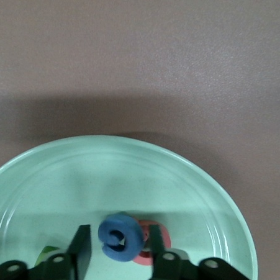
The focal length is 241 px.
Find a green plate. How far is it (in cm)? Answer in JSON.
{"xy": [28, 179], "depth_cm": 15.9}
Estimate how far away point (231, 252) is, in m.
0.16
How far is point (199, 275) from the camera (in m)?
0.11
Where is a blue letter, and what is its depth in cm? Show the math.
Pixel: (119, 237)
Edges: (114, 214), (129, 260)
Apparent size = sqrt((129 - 114)**2 + (260 - 214)**2) = 48 px
Actual size ~ 3.0 cm
Distance = focal length * actual size / apparent size = 241 * 3.0 / 48 = 15.1 cm
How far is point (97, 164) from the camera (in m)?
0.16
